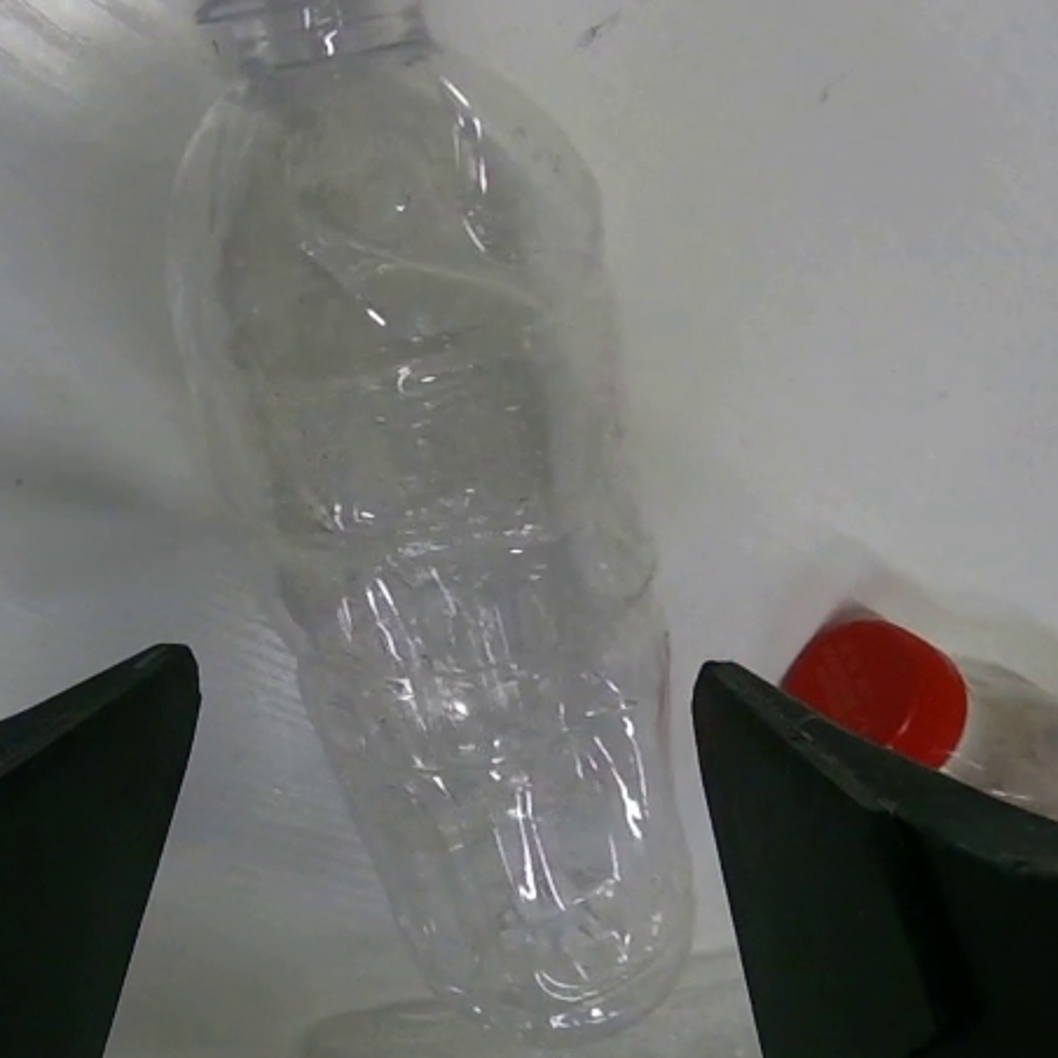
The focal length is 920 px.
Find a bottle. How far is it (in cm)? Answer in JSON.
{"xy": [392, 303], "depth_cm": 16.7}
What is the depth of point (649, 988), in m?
0.28
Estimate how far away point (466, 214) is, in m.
0.17
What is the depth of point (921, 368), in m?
0.21
